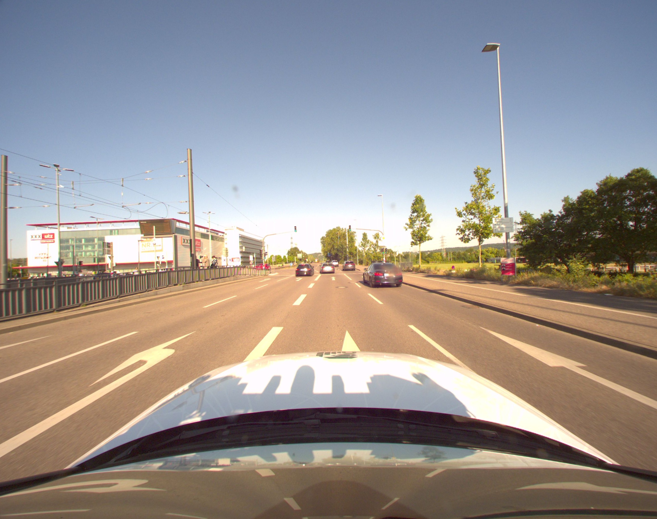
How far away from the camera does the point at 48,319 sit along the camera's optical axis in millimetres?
6692

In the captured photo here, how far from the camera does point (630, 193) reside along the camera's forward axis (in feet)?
96.8

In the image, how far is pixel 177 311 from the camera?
26.6 ft

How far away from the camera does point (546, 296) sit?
26.7ft

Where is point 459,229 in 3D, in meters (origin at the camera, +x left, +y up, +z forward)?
(-8.51, 1.90, 16.57)

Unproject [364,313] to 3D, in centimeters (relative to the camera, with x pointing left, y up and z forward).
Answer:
(-93, -161, 722)

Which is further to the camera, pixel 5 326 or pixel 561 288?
pixel 561 288

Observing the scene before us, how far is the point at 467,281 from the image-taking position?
45.7 ft

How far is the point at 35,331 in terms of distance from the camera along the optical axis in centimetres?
596

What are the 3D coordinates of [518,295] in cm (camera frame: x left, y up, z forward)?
(-657, -130, 871)

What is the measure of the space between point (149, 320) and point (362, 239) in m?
57.5

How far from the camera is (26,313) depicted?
6.58m

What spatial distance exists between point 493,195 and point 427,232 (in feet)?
35.5

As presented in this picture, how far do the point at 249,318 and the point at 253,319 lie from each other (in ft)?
0.57

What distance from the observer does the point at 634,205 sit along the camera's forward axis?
29255mm

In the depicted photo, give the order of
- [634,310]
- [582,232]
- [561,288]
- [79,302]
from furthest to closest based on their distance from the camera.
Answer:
1. [582,232]
2. [561,288]
3. [79,302]
4. [634,310]

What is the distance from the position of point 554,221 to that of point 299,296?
45.3 metres

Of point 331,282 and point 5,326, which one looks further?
point 331,282

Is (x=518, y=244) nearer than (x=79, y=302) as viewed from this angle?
No

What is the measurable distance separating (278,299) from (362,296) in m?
3.62

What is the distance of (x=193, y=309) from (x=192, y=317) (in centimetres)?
169

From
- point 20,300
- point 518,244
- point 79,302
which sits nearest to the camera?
point 20,300

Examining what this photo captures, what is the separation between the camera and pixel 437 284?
1398cm
